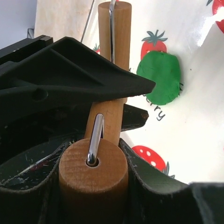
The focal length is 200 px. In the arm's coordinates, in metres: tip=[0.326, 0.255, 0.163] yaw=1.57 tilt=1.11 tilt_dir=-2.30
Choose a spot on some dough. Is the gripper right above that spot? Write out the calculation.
Dough: pixel (159, 77)
Spot straight below the gripper: (203, 115)
Gap right in the picture ≈ -0.059 m
Gap up in the picture ≈ 0.041 m
Picture right, in the arm's axes = (cos(yaw), sin(yaw)) = (cos(1.57), sin(1.57)) = (0.001, 1.000)
Picture up, in the arm's axes = (-sin(yaw), cos(yaw)) = (-1.000, 0.001)
Move = gap right × picture right + gap up × picture up = -0.059 × (0.001, 1.000) + 0.041 × (-1.000, 0.001) = (-0.041, -0.059) m
Target = tip + move = (0.326, 0.255) + (-0.041, -0.059) = (0.285, 0.196) m
Length of the move = √((-0.041)² + (-0.059)²) = 0.072 m
Lined up (within 0.02 m)? 0.072 ≥ 0.02, so no
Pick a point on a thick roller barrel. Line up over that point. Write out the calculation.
Thick roller barrel: pixel (93, 179)
Spot straight below the gripper: (203, 115)
Gap right in the picture ≈ 0.056 m, ignoring height (the point only appears left of the landing spot because of the viewpoint)
Gap up in the picture ≈ 0.009 m, ignoring height (the point only appears below the landing spot because of the viewpoint)
Picture right, in the arm's axes = (cos(yaw), sin(yaw)) = (cos(1.57), sin(1.57)) = (0.001, 1.000)
Picture up, in the arm's axes = (-sin(yaw), cos(yaw)) = (-1.000, 0.001)
Move = gap right × picture right + gap up × picture up = 0.056 × (0.001, 1.000) + 0.009 × (-1.000, 0.001) = (-0.009, 0.056) m
Target = tip + move = (0.326, 0.255) + (-0.009, 0.056) = (0.317, 0.311) m
Length of the move = √((-0.009)² + 0.056²) = 0.057 m
Lined up before the move (within 0.02 m)? 0.057 ≥ 0.02, so no
